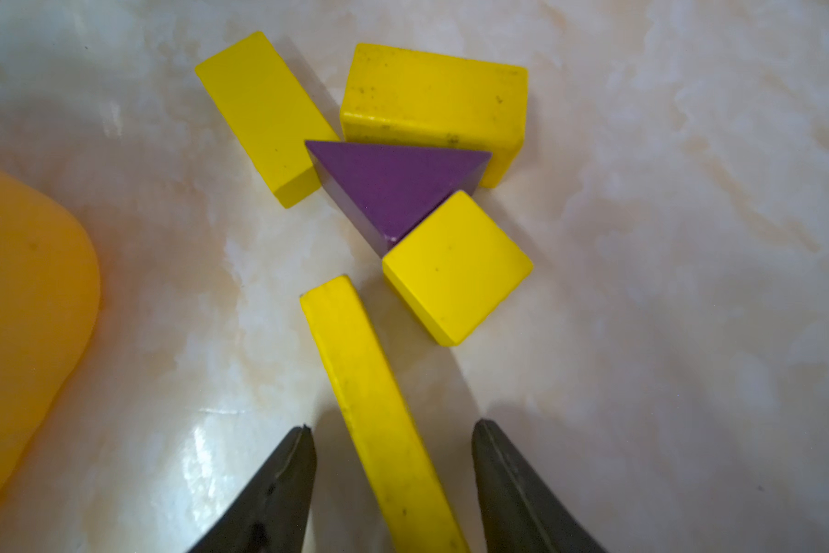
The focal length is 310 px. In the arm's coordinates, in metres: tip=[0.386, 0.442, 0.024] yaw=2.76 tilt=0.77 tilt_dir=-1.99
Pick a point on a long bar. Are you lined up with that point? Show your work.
Long bar: at (368, 382)
Spot straight below the gripper: (395, 442)
Error right in the image ≈ -0.008 m
Error up in the image ≈ 0.016 m
Image right, in the arm's axes = (cos(yaw), sin(yaw)) = (cos(2.76), sin(2.76)) = (-0.928, 0.372)
Image up, in the arm's axes = (-sin(yaw), cos(yaw)) = (-0.372, -0.928)
Move = error right × image right + error up × image up = -0.008 × (-0.928, 0.372) + 0.016 × (-0.372, -0.928) = (0.001, -0.018) m
Target = tip + move = (0.386, 0.442) + (0.001, -0.018) = (0.387, 0.424) m
Length of the move = √(0.001² + (-0.018)²) = 0.018 m
Lined up (within 0.02 m)? 0.018 < 0.02, so yes
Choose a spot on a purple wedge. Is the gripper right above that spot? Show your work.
Purple wedge: at (393, 187)
Spot straight below the gripper: (395, 442)
Error right in the image ≈ -0.002 m
Error up in the image ≈ 0.067 m
Image right, in the arm's axes = (cos(yaw), sin(yaw)) = (cos(2.76), sin(2.76)) = (-0.928, 0.372)
Image up, in the arm's axes = (-sin(yaw), cos(yaw)) = (-0.372, -0.928)
Move = error right × image right + error up × image up = -0.002 × (-0.928, 0.372) + 0.067 × (-0.372, -0.928) = (-0.023, -0.063) m
Target = tip + move = (0.386, 0.442) + (-0.023, -0.063) = (0.363, 0.379) m
Length of the move = √((-0.023)² + (-0.063)²) = 0.067 m
Lined up (within 0.02 m)? 0.067 ≥ 0.02, so no
